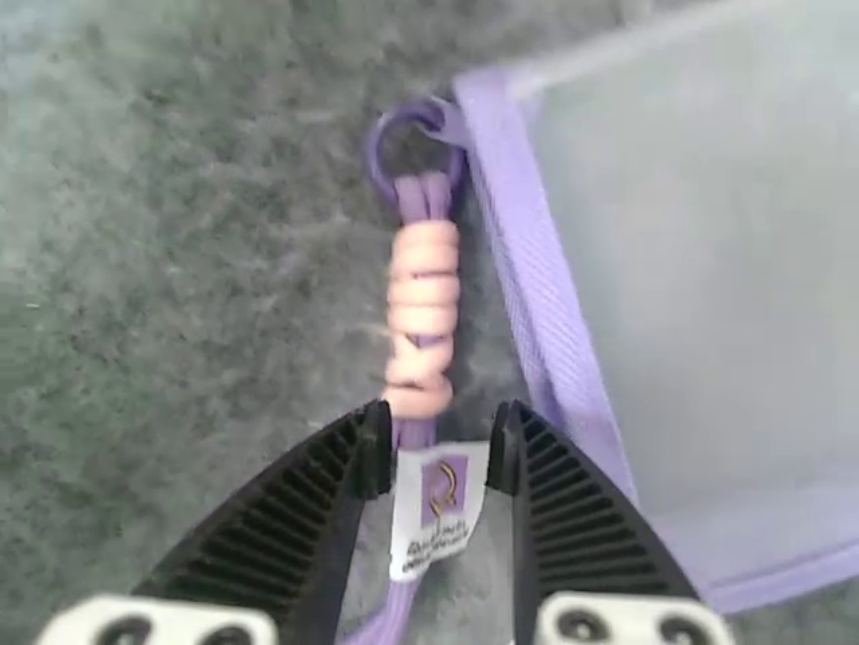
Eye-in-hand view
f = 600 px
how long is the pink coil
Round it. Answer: 4cm.
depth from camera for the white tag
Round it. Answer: 14cm.
